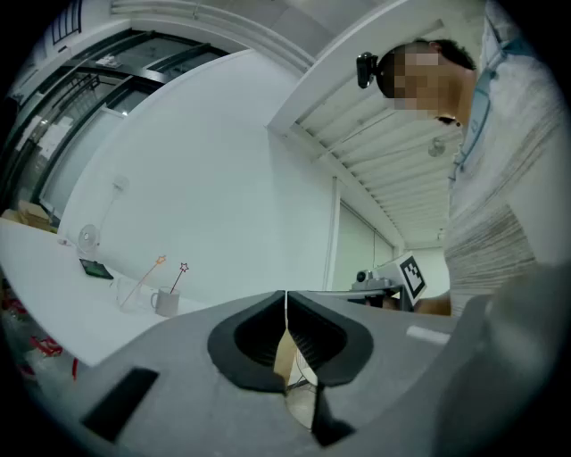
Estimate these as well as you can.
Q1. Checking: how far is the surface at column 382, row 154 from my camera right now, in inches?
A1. 59.3

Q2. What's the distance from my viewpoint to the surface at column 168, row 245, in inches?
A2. 26.7

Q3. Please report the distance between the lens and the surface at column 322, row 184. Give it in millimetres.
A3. 1631

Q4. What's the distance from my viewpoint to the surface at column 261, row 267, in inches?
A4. 40.2

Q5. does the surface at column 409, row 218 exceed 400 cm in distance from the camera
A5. no

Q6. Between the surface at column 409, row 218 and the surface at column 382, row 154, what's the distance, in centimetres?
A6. 208.7

